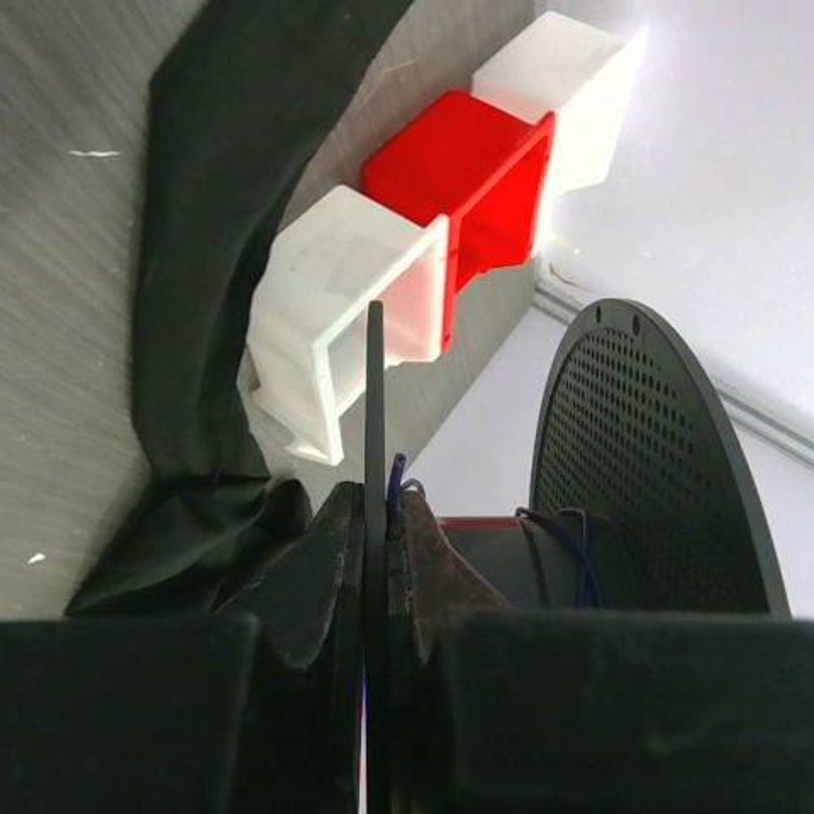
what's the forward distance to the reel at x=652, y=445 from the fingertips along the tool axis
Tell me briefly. I'd say 1.0 cm.
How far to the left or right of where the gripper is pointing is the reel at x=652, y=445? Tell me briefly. I'd say 5.8 cm right.
